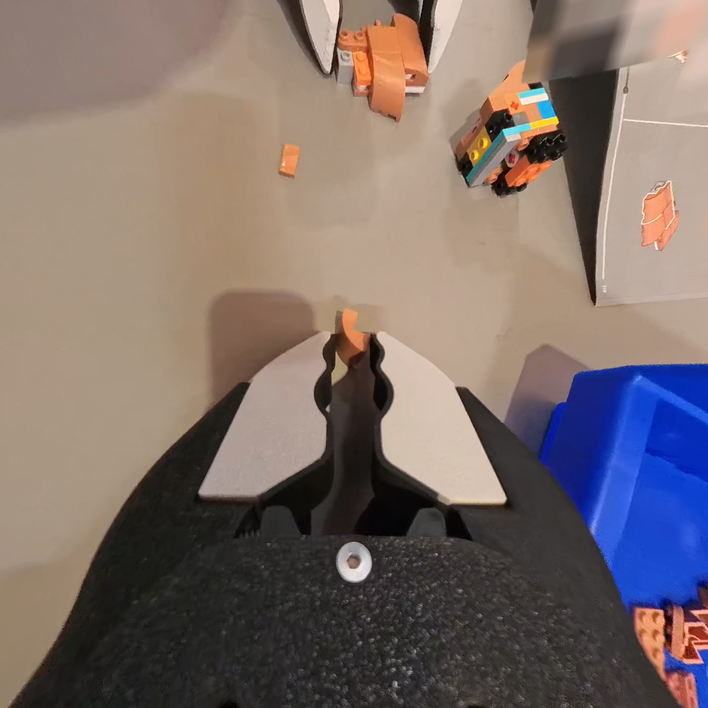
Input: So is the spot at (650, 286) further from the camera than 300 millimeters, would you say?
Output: no
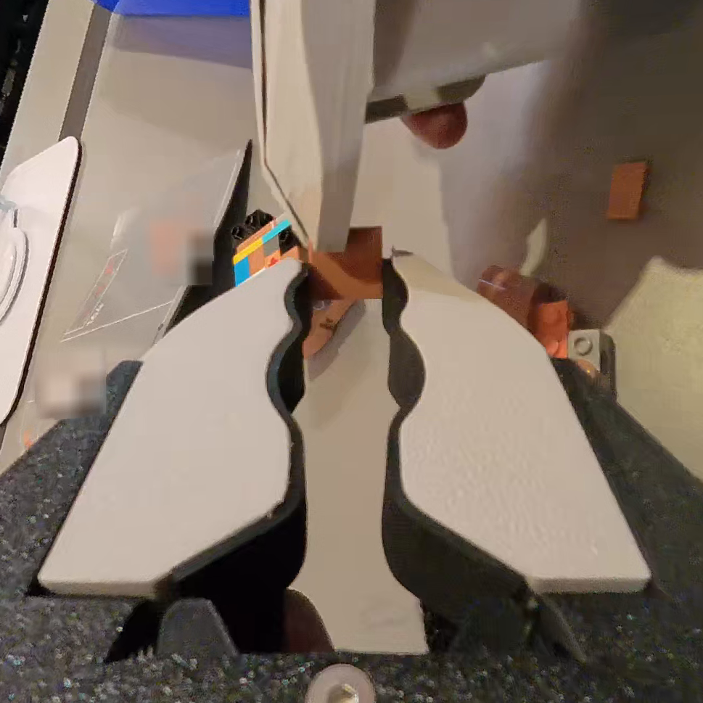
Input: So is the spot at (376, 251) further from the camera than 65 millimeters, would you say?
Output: yes
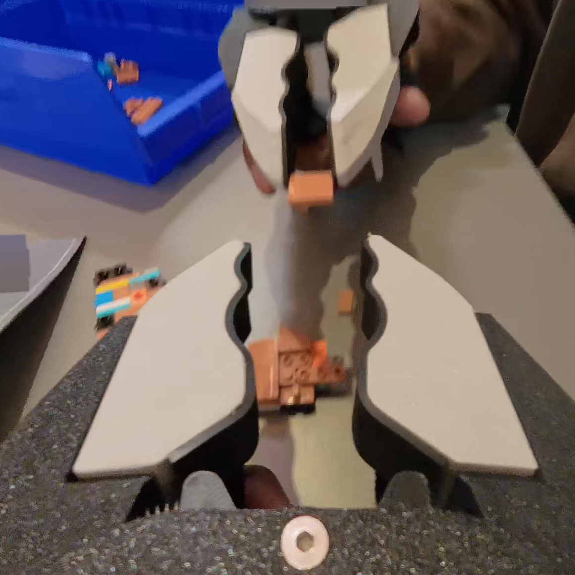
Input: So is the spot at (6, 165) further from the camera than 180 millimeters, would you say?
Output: yes
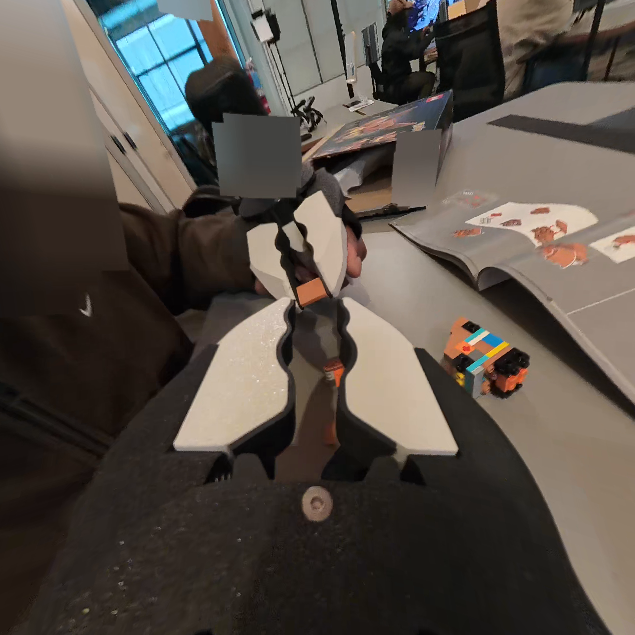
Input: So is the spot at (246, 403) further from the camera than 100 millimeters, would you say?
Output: no
